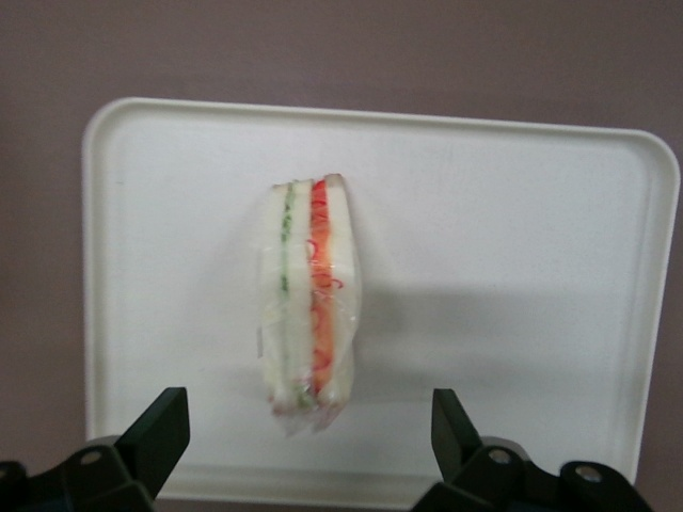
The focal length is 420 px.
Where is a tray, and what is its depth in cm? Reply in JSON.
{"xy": [515, 239], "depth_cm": 27.5}
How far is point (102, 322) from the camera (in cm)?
27.6
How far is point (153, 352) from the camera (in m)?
0.280
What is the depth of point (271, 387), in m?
0.197
